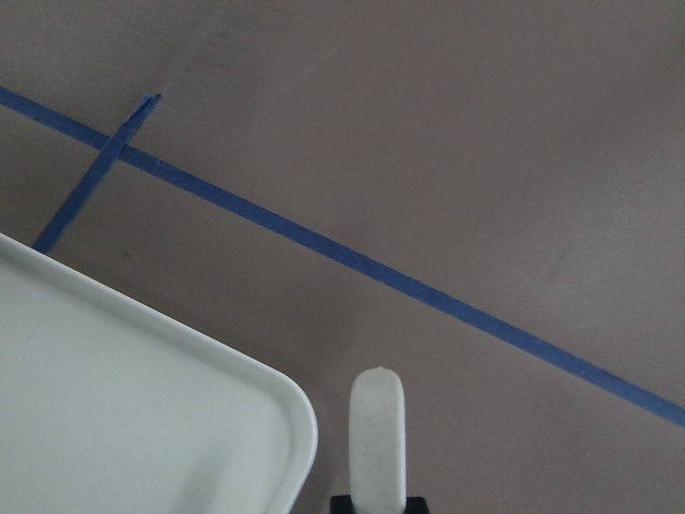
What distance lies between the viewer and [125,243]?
26.5cm

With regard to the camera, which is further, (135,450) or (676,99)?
(676,99)

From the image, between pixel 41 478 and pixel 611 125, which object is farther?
pixel 611 125

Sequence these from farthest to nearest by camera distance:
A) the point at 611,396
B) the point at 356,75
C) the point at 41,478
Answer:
the point at 356,75 → the point at 611,396 → the point at 41,478

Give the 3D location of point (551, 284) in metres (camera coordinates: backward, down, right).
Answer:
(-0.281, 0.014, 0.118)

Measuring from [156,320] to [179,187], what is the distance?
77 millimetres

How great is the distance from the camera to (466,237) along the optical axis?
0.285 m

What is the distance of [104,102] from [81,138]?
0.026 metres

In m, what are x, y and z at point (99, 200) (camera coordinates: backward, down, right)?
(-0.270, -0.032, -0.132)

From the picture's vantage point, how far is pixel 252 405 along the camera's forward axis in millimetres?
243

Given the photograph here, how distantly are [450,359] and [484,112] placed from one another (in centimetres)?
15.5

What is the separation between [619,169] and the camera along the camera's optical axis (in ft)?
1.011

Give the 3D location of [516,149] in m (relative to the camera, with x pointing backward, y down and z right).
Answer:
(-0.305, -0.068, 0.106)

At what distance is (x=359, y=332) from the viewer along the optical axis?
0.860 feet

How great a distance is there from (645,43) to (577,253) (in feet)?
0.564

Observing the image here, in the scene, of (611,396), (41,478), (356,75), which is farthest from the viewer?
(356,75)

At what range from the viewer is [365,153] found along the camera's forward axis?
0.294m

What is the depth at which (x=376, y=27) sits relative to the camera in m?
0.323

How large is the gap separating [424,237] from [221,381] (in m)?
0.134

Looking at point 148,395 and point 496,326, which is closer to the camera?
point 148,395

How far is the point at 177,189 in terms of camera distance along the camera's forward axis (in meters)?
0.277

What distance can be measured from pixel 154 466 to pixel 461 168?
229 mm

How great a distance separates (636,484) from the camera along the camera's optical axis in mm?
252
